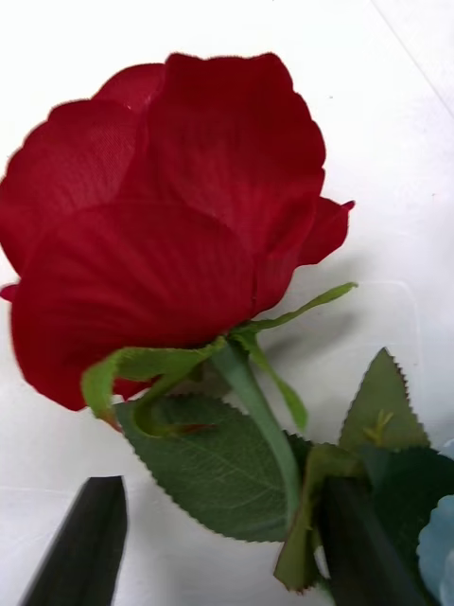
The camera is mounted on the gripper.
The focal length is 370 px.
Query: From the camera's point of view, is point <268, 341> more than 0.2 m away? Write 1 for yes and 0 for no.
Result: 0
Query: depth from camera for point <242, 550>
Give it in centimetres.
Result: That's 11.7 cm.
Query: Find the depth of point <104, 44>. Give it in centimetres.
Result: Somewhere near 15.2 cm.
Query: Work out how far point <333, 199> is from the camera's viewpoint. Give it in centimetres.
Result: Roughly 14.0 cm from the viewpoint.
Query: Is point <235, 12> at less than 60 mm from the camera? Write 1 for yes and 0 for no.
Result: 0
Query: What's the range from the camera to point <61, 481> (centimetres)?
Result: Approximately 11.9 cm.
